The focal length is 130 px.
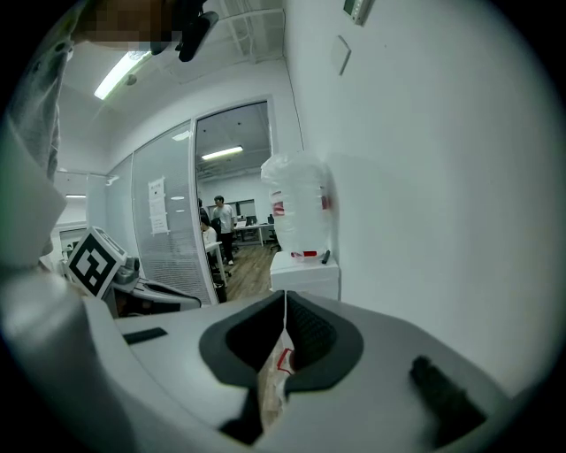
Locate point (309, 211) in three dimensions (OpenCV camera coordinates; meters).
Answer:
(0.098, -0.061, 0.516)

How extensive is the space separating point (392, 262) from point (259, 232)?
4015mm

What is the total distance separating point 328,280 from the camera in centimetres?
50.2

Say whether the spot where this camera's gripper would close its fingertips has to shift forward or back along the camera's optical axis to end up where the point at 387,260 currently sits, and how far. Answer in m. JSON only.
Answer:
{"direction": "forward", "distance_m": 0.113}

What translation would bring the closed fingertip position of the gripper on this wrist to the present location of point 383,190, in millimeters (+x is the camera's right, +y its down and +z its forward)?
(193, -121, 108)

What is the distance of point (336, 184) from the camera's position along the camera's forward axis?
1.500 ft

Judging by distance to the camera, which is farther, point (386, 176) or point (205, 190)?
point (205, 190)

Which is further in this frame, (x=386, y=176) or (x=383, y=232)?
(x=383, y=232)

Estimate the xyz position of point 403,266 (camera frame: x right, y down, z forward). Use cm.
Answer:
(19.8, 6.7, 17.5)

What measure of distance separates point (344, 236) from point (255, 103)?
1.68 metres

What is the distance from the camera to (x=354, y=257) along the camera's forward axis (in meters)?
0.38

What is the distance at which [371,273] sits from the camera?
0.915 feet

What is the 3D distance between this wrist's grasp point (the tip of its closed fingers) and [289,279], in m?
0.43

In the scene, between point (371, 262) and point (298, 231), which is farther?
point (298, 231)

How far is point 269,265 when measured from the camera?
9.425 feet

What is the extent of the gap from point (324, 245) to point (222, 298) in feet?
5.50

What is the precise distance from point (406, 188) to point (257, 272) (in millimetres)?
2679

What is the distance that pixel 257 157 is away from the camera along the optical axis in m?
3.64

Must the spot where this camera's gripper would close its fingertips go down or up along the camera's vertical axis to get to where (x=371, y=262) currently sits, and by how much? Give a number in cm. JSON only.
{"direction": "down", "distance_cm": 3.2}

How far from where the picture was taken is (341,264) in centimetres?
48.8

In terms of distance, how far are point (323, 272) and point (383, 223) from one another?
13.17 inches

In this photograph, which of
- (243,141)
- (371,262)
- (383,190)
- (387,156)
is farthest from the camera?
(243,141)

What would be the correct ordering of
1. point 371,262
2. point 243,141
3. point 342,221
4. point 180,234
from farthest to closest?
point 243,141
point 180,234
point 342,221
point 371,262

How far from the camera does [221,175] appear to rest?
3.78m

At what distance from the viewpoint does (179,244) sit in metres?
1.34

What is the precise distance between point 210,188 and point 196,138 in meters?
2.89

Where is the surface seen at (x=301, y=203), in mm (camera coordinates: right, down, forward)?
(62, -91, 511)
